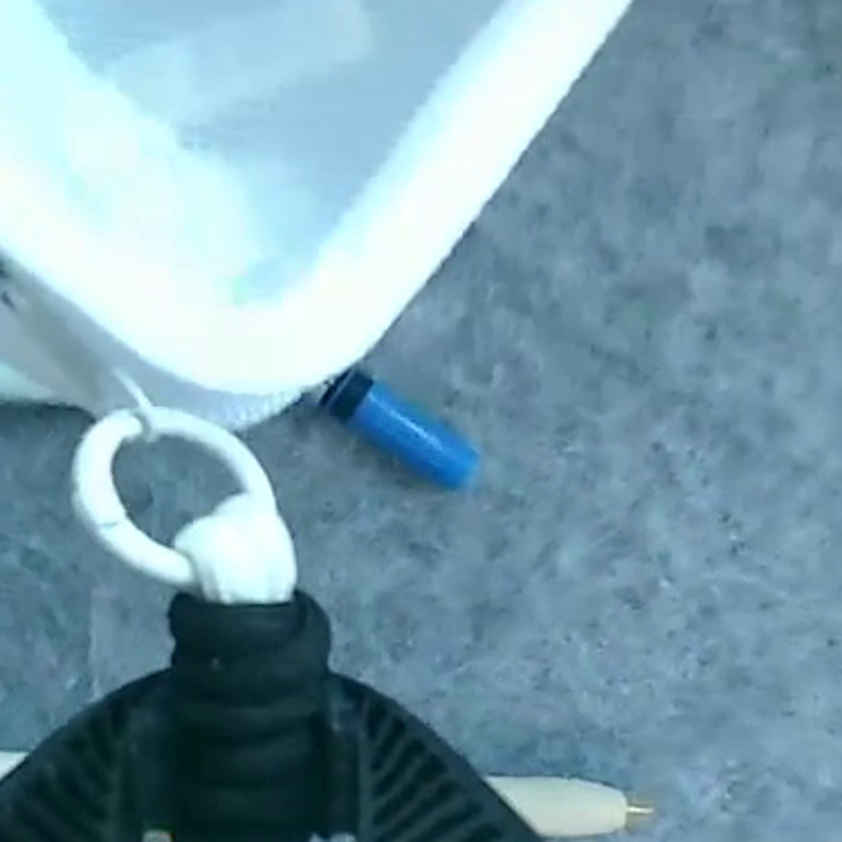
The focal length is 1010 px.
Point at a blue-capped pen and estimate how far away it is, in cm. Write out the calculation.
Pixel: (400, 427)
Edges: (386, 455), (417, 409)
Apparent size = sqrt((417 - 386)^2 + (455 - 409)^2) = 55 px
Actual size ≈ 1.1 cm
Depth = focal length * actual size / apparent size = 1010 * 1.1 / 55 = 20.2 cm
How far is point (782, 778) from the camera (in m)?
0.20
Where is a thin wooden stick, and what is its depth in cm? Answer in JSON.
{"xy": [553, 809], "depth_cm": 19.2}
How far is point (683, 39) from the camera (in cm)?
20.0
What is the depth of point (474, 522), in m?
0.20
